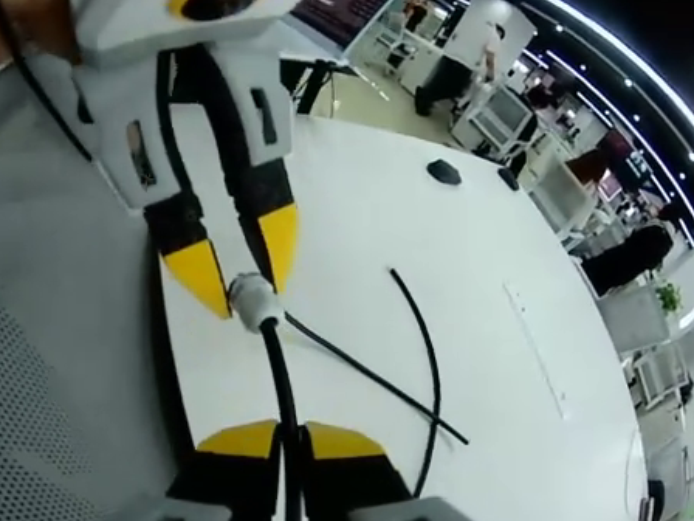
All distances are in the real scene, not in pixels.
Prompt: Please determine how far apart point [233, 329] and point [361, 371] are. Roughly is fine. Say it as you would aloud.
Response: six inches

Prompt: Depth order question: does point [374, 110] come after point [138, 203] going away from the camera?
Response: yep

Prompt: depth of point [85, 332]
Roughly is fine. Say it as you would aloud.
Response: eight inches

